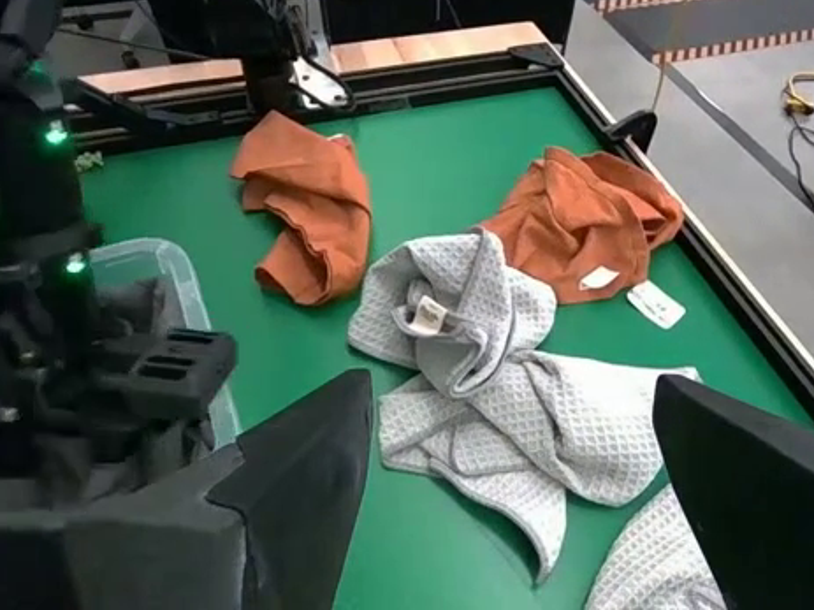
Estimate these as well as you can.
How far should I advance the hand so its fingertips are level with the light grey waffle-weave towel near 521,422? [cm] approx. 27.3cm
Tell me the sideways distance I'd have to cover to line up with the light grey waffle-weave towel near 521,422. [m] right by 0.031m
